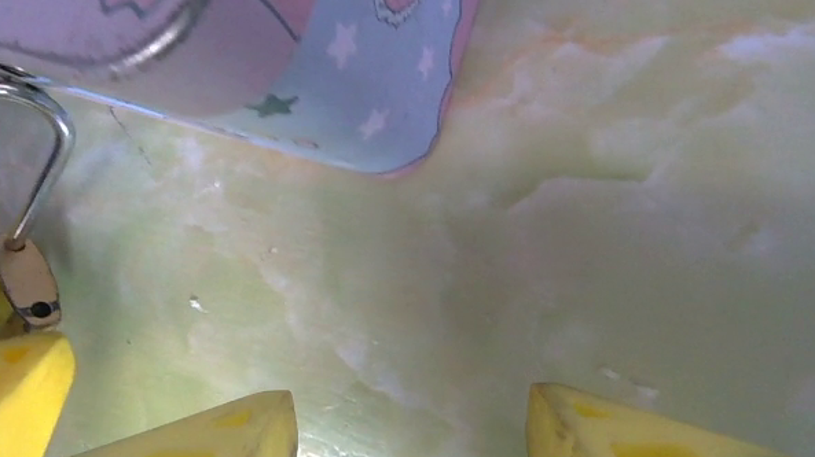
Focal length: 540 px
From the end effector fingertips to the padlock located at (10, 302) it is 0.113 m.
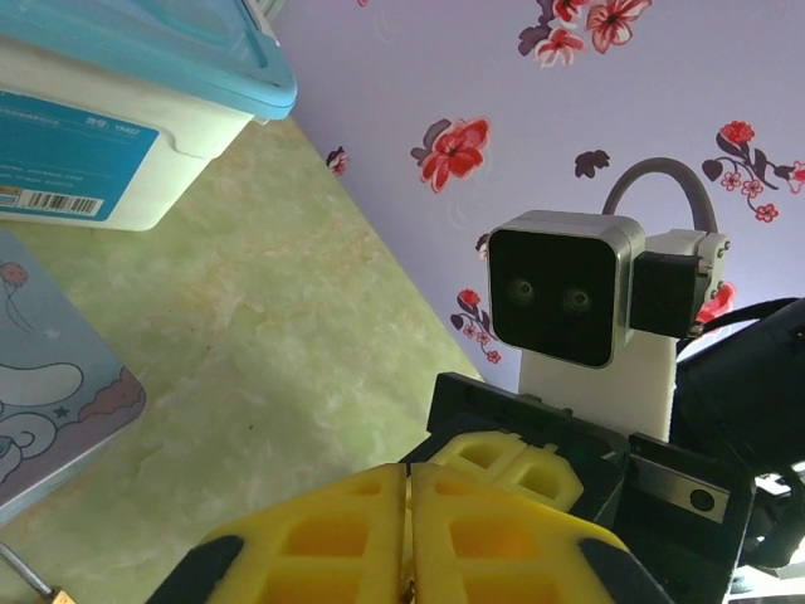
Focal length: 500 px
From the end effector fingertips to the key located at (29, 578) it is 0.246 m.
